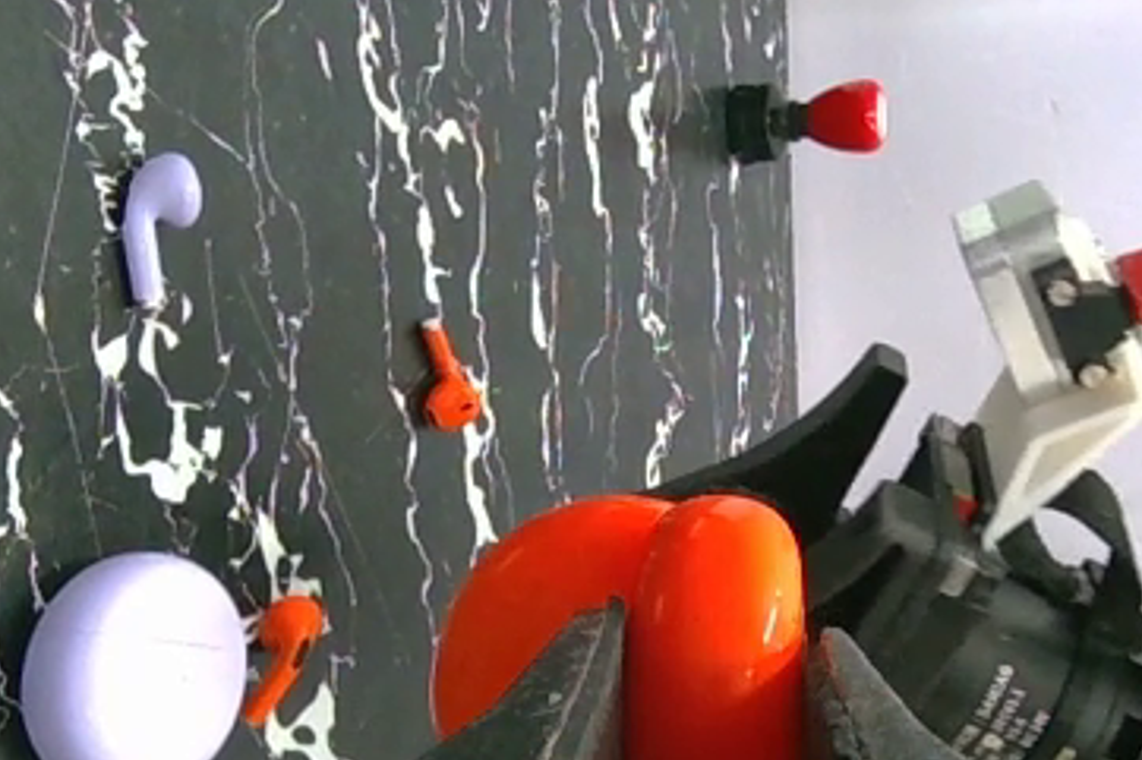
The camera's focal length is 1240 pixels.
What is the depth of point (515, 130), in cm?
41.9
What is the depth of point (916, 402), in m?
0.785
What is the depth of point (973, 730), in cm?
29.3
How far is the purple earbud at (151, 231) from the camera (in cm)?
26.1
